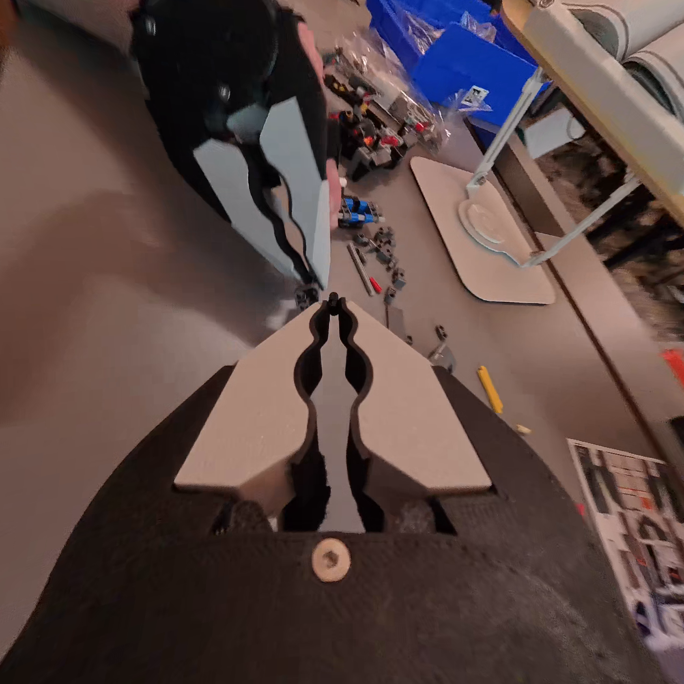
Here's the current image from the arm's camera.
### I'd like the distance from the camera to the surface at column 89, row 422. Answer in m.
0.160

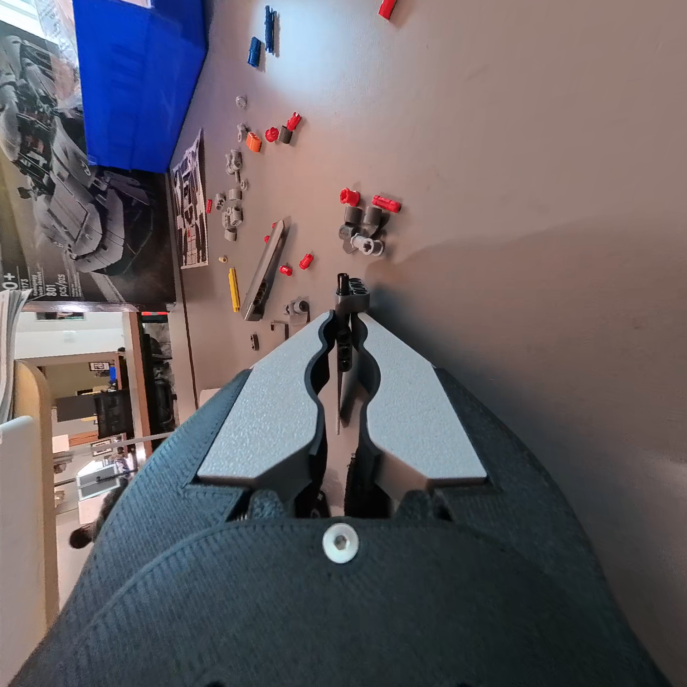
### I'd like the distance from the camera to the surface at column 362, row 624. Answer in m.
0.041

